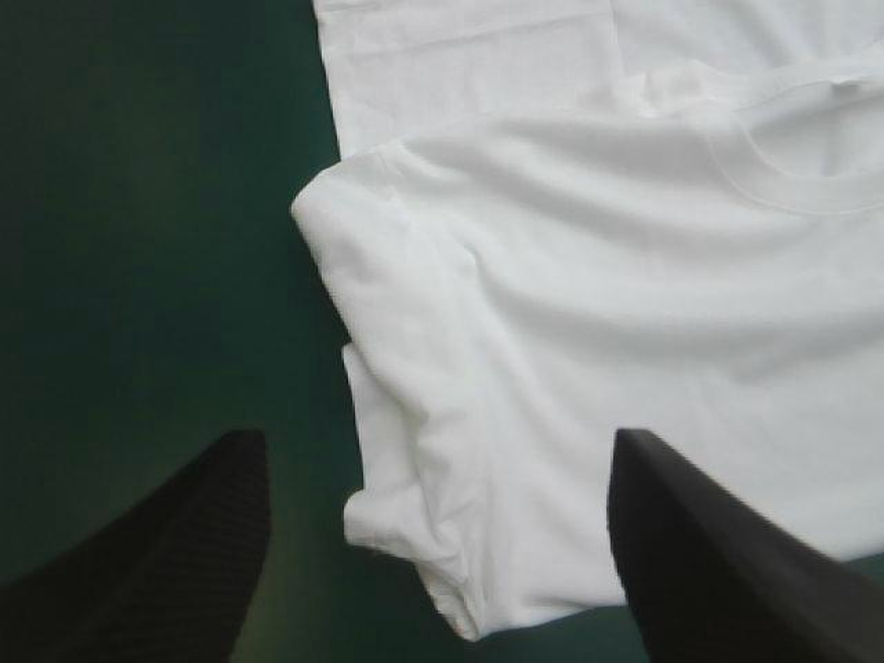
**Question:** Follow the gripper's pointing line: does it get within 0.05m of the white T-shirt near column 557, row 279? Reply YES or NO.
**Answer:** NO

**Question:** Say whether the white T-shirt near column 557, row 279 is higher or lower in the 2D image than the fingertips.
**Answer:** higher

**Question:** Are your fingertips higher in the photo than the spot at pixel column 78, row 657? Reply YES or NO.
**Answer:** YES

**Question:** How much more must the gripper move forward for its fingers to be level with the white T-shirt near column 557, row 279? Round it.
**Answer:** 0.24m

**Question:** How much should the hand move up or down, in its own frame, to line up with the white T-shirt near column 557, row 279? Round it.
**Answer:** down: 0.05m

